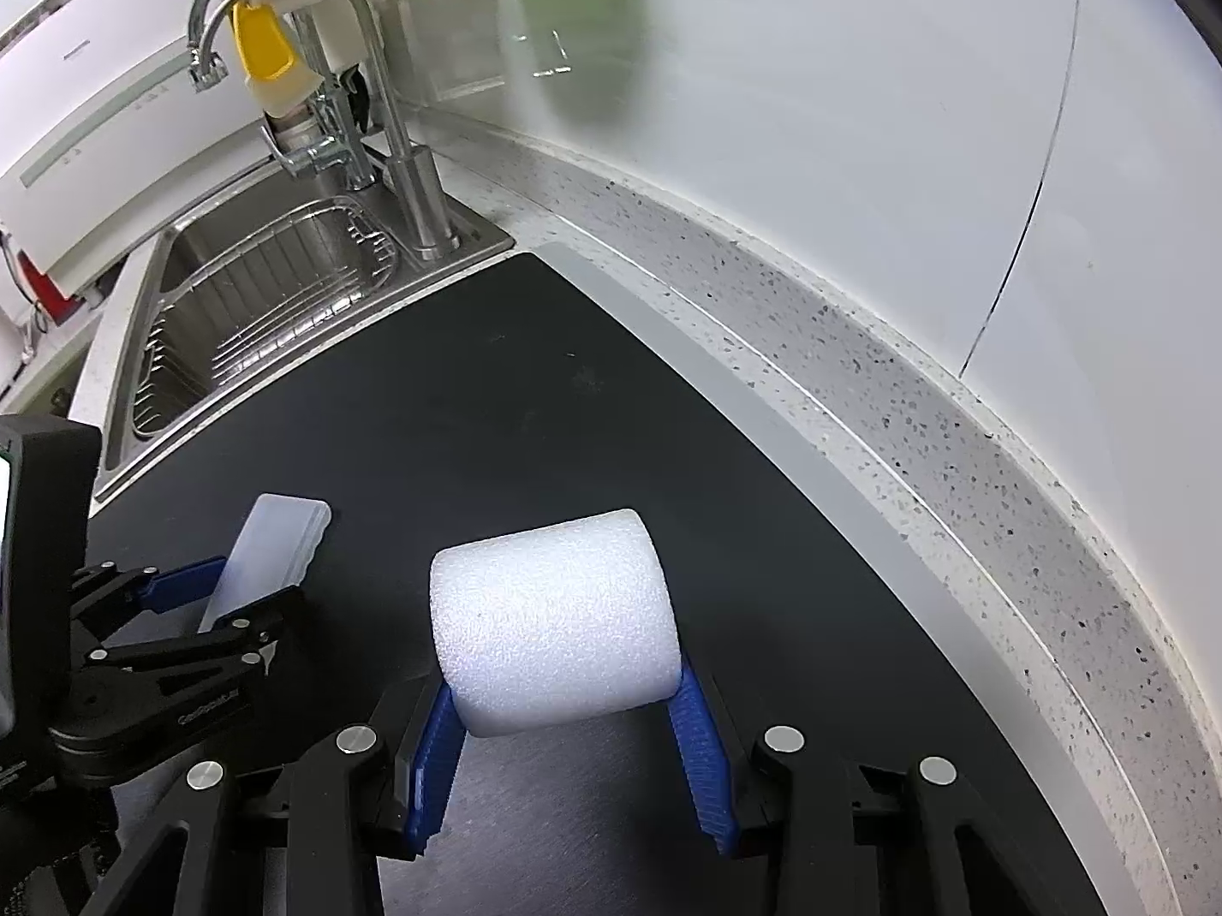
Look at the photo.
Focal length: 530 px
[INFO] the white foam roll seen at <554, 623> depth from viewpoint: 9.8 centimetres
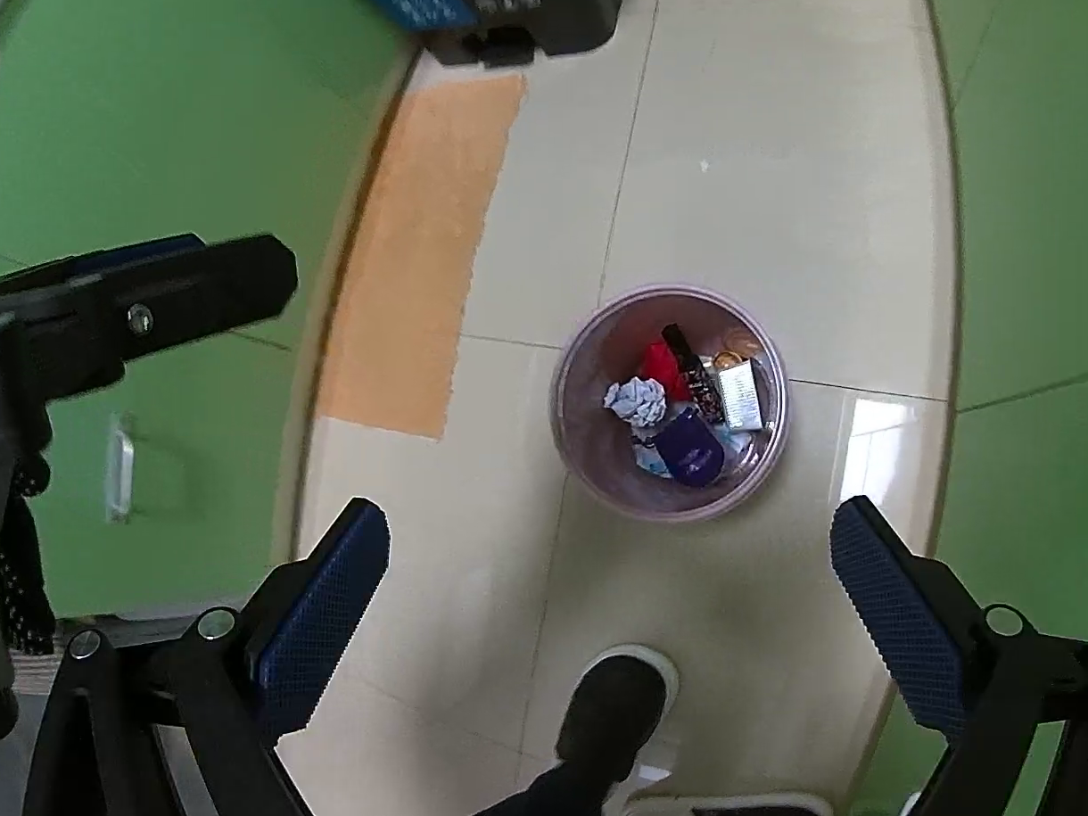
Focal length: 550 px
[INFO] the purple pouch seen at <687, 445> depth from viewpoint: 56.7 centimetres
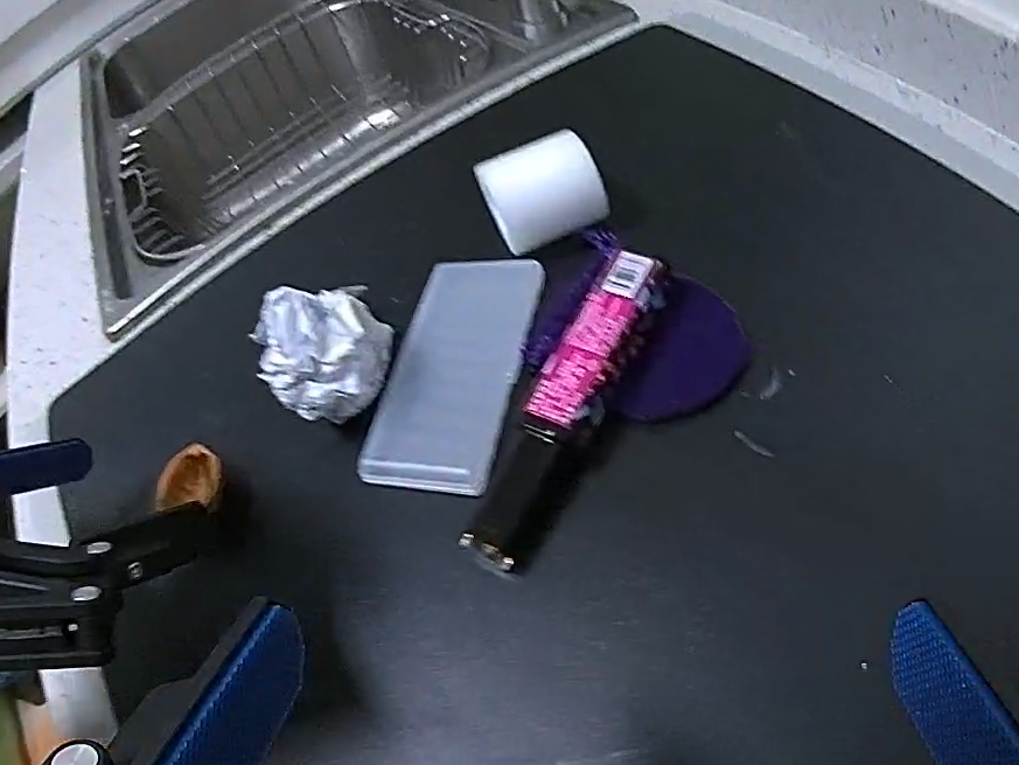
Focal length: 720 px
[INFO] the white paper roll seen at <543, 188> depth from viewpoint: 28.7 centimetres
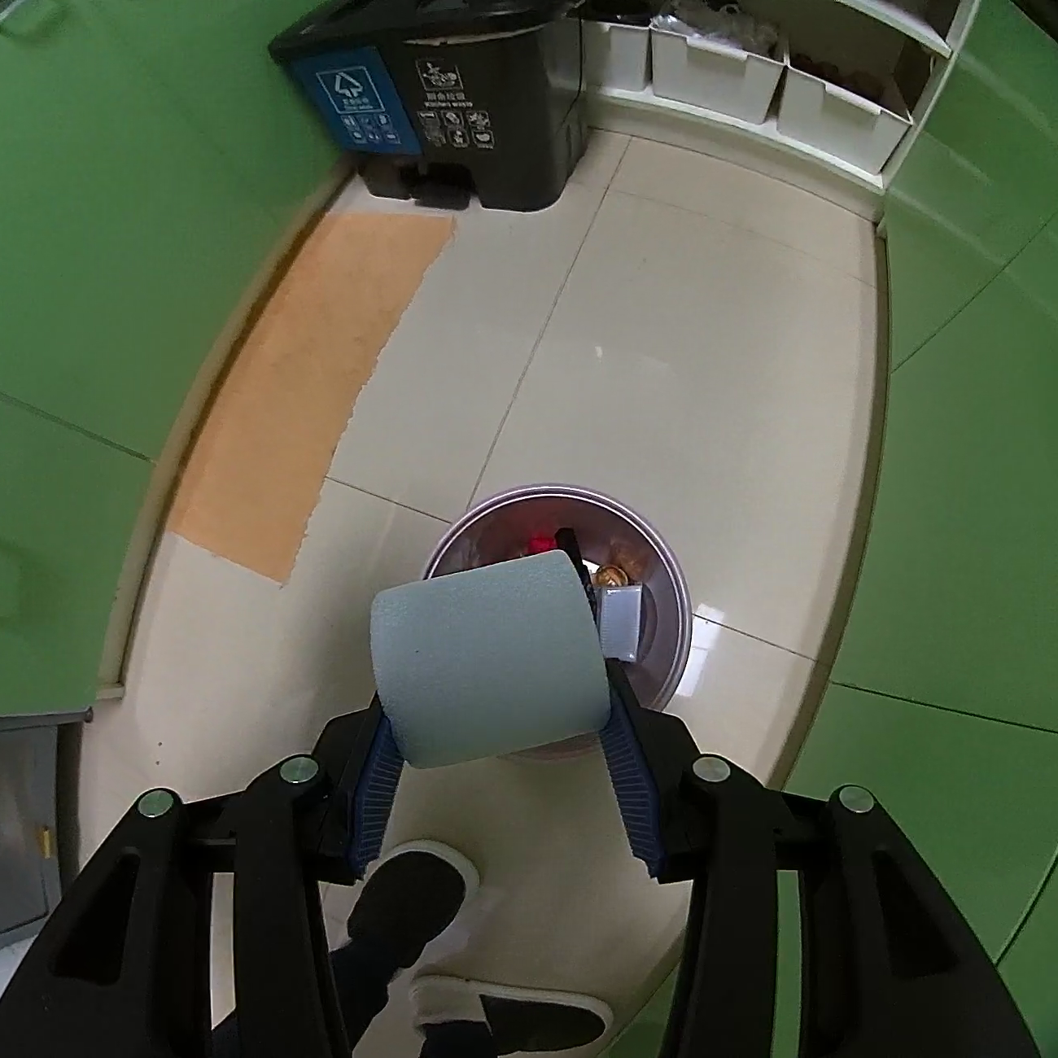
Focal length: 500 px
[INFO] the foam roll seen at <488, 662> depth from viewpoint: 9.8 centimetres
